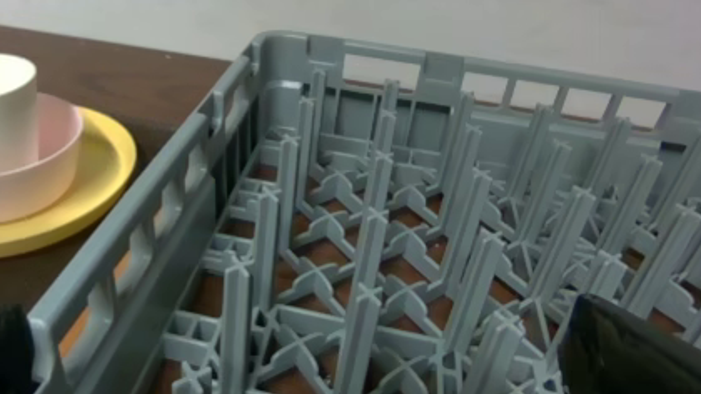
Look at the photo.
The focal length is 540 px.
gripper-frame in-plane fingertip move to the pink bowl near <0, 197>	Left: 7.0 inches and down: 3.7 inches
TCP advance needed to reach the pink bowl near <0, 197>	8.5 inches
